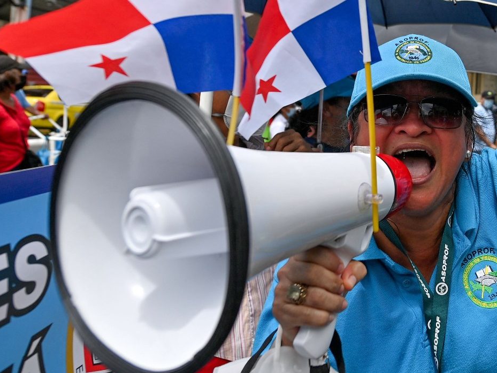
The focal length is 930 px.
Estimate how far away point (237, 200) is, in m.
0.940
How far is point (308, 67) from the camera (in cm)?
133.4
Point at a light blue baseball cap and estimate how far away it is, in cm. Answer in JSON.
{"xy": [415, 66], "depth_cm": 137.9}
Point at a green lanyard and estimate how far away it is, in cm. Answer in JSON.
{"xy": [440, 292], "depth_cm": 134.1}
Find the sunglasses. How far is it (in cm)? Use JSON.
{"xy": [427, 109], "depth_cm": 140.7}
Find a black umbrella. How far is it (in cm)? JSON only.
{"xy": [479, 47], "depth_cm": 334.1}
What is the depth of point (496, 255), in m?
1.364
